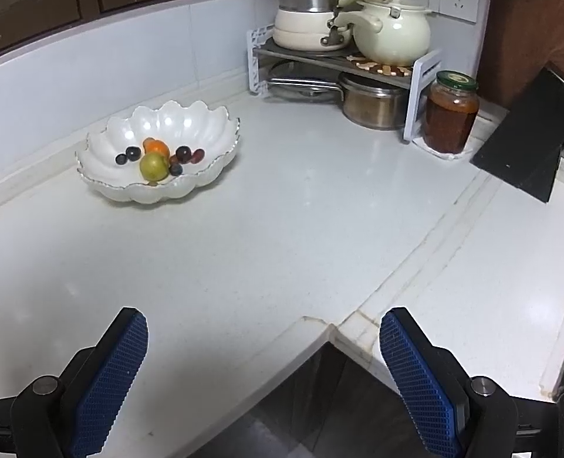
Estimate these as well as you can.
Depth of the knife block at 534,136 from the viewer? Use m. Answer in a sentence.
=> The z-distance from the camera to the knife block at 534,136 is 0.501 m.
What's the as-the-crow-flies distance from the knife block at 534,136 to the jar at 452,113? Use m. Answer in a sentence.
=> The knife block at 534,136 and the jar at 452,113 are 0.160 m apart.
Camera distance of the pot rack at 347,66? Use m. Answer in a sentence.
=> The distance from the camera to the pot rack at 347,66 comes out to 0.640 m.
